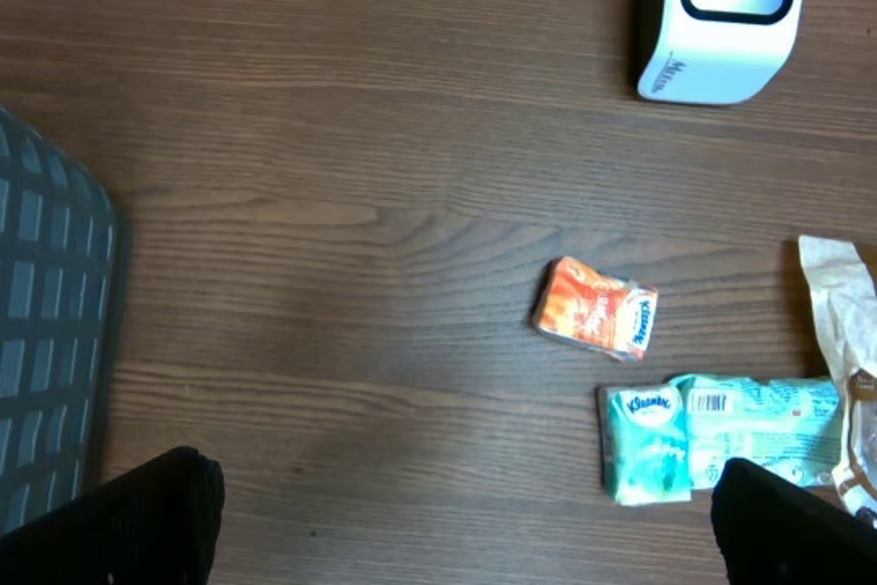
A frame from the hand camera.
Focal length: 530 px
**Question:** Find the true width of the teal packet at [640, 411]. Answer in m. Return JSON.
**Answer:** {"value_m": 0.053}

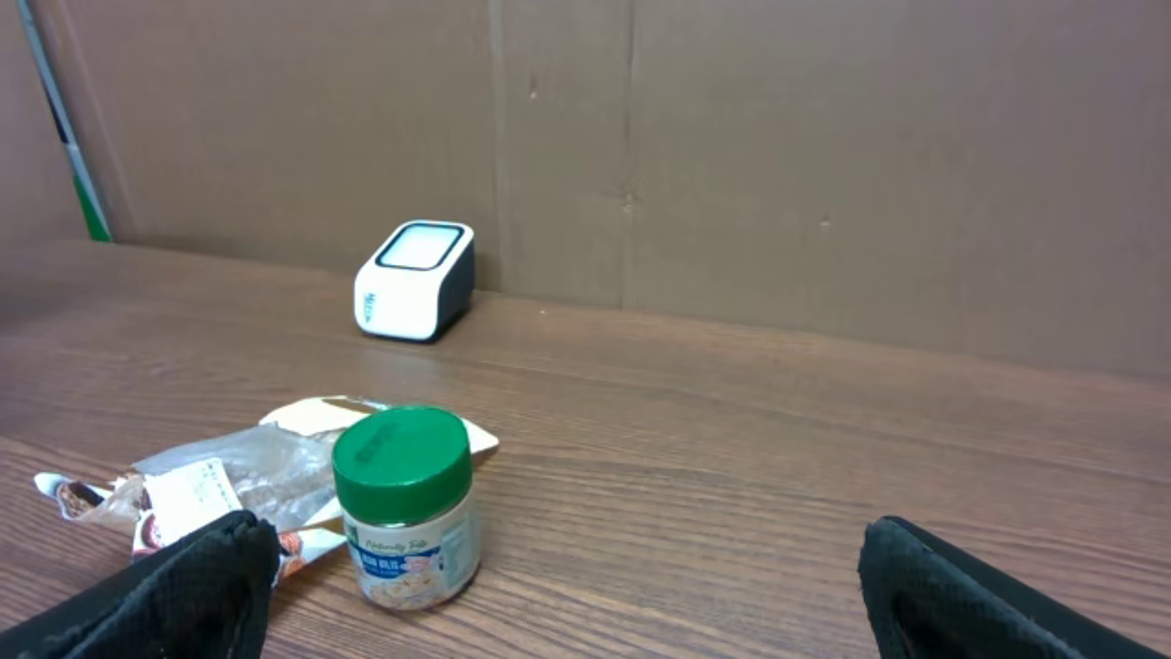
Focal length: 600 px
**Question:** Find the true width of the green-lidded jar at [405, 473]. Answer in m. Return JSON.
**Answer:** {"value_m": 0.060}

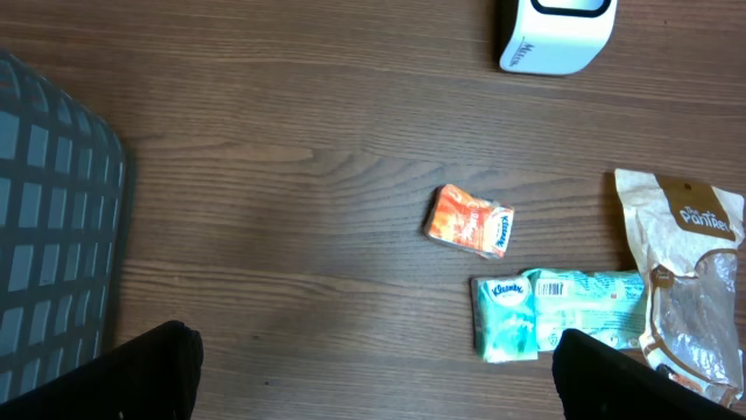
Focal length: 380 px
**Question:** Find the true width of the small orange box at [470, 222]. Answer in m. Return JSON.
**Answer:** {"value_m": 0.050}

